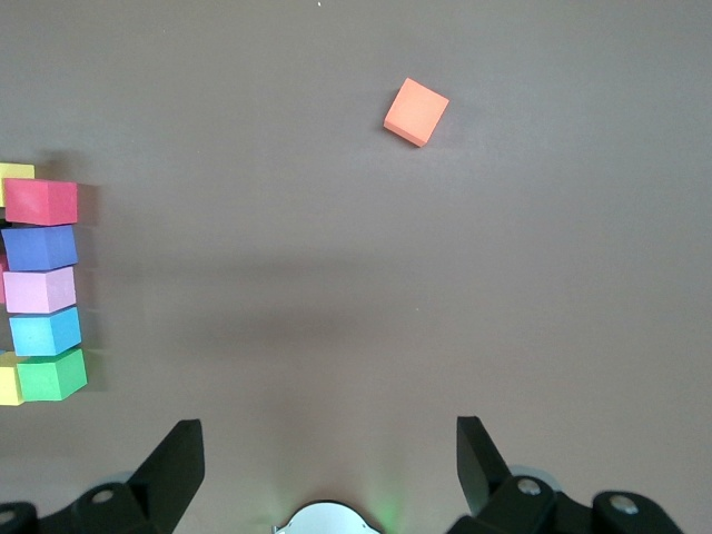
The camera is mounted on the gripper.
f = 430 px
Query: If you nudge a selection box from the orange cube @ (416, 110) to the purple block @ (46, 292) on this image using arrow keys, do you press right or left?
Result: left
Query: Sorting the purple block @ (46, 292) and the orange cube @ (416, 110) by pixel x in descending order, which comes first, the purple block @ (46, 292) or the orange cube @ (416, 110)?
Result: the orange cube
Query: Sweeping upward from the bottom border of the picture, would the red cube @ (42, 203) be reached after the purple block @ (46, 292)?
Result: yes
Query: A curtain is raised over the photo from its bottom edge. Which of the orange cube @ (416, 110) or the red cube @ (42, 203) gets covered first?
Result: the red cube
